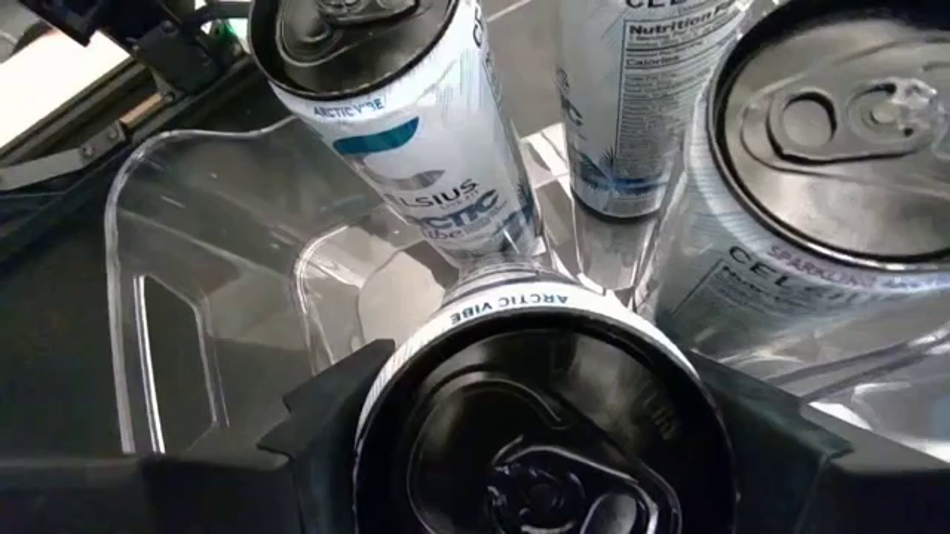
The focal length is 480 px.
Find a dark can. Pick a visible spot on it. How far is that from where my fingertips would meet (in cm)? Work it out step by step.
Where the fingertips would meet: pixel (523, 351), depth ≈ 10.9 cm
Dark can: pixel (542, 423), depth ≈ 7.3 cm
Ahead = object depth - fingertip depth = 7.3 - 10.9 = -3.6 cm
Right of the fingertips ≈ -0.1 cm
Down from the fingertips ≈ 0.5 cm
Distance = sqrt(ahead^2 + right^2 + down^2) = sqrt((-3.6)^2 + (-0.1)^2 + 0.5^2) = 3.6 cm
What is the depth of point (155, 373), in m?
0.176
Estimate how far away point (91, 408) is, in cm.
29.8
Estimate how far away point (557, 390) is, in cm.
7.4
